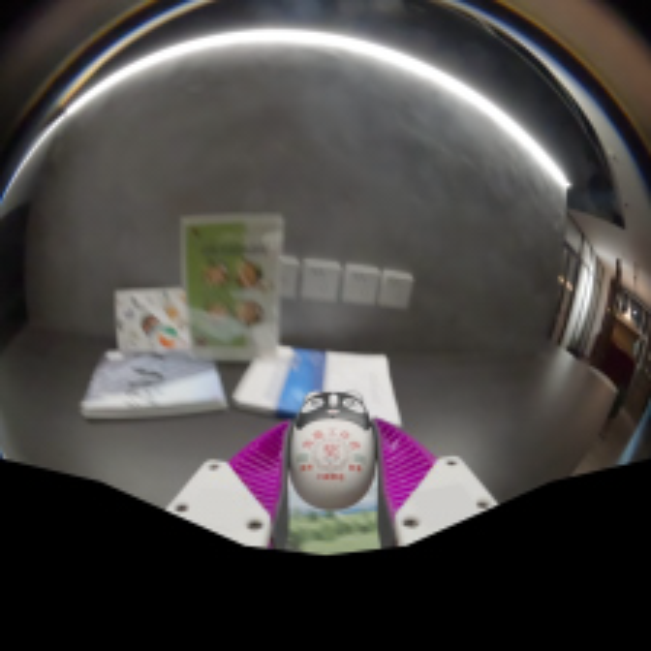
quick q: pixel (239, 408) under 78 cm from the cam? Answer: Yes
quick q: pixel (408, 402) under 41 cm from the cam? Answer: No
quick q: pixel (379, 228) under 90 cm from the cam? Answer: Yes
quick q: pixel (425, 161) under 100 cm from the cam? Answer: Yes
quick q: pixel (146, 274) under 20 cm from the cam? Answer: No
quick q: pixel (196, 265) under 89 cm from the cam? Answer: Yes
